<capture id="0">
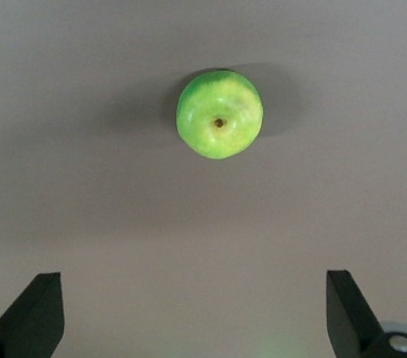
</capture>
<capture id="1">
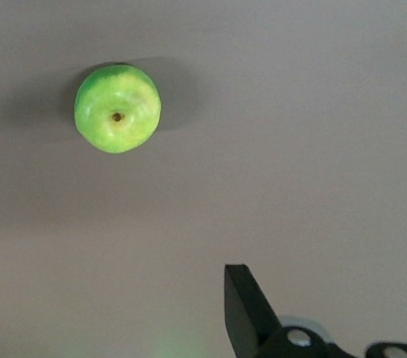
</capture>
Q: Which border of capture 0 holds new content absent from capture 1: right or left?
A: Left.
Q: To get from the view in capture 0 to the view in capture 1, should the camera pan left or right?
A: Right.
